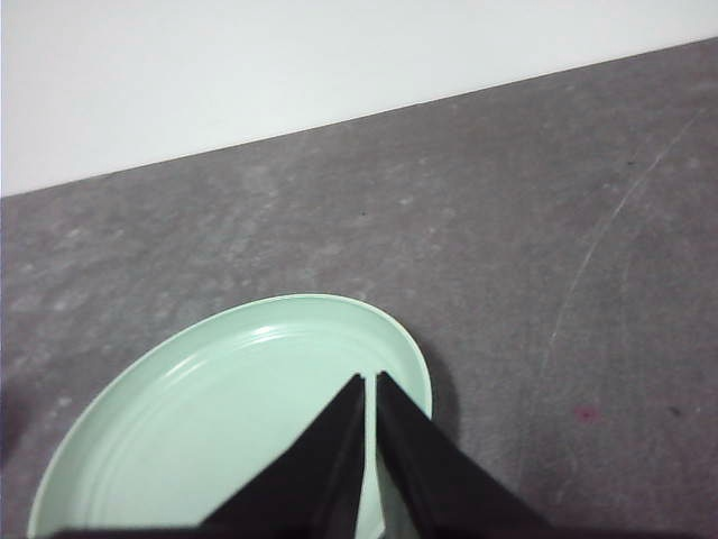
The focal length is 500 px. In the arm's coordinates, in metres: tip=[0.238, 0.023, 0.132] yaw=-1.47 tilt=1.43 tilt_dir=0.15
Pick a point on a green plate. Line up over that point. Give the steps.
Green plate: pixel (212, 427)
Going straight down, the gripper lands: below the image
Gap right in the image ≈ -0.124 m
Gap up in the image ≈ 0.112 m
Image right, in the arm's axes = (cos(yaw), sin(yaw)) = (cos(-1.47), sin(-1.47)) = (0.101, -0.995)
Image up, in the arm's axes = (-sin(yaw), cos(yaw)) = (0.995, 0.101)
Move = gap right × image right + gap up × image up = -0.124 × (0.101, -0.995) + 0.112 × (0.995, 0.101) = (0.099, 0.135) m
Goal = tip + move = (0.238, 0.023) + (0.099, 0.135) = (0.337, 0.158) m
Length of the move = √(0.099² + 0.135²) = 0.167 m
Already lined up (within 0.02 m)? 0.167 ≥ 0.02, so no
